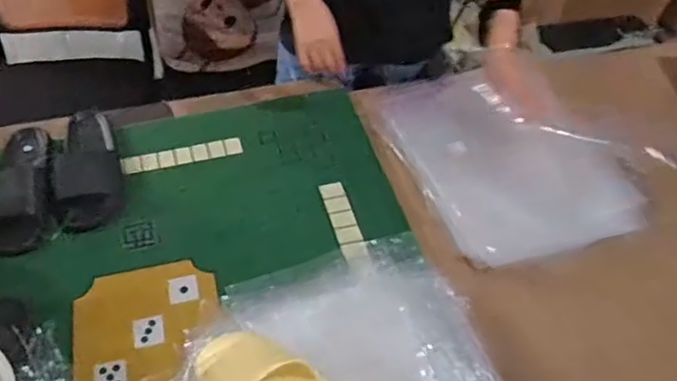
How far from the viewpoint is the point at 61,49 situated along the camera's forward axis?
6.645 feet

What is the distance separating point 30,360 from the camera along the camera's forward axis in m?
0.76

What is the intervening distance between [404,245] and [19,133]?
2.248 ft

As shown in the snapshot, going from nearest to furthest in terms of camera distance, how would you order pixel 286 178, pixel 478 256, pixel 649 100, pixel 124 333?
pixel 124 333 < pixel 478 256 < pixel 286 178 < pixel 649 100

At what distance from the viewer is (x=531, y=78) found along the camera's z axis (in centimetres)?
105.0

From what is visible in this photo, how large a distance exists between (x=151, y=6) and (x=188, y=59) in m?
0.16

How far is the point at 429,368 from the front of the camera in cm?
79.2

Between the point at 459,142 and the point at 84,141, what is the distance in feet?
2.11

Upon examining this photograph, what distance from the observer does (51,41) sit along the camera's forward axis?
1.98 m

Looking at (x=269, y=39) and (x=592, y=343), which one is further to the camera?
(x=269, y=39)

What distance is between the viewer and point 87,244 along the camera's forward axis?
0.95 metres

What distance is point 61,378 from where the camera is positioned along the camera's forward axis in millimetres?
775

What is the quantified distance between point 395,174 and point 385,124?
10.6 centimetres

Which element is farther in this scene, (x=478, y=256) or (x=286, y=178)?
(x=286, y=178)

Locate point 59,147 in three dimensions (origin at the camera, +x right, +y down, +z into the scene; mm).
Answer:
(-478, -73, 977)

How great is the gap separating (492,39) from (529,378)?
0.55 m

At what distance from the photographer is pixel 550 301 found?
0.90 meters

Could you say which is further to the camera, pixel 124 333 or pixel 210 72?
pixel 210 72

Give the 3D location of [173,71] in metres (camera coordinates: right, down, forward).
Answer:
(-0.419, -0.302, 1.474)

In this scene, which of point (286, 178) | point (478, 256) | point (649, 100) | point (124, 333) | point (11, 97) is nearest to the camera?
point (124, 333)

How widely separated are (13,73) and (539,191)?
1254 millimetres

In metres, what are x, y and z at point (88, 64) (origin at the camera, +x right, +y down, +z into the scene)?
(-0.659, -0.332, 1.503)

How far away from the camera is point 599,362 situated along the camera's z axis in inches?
34.58
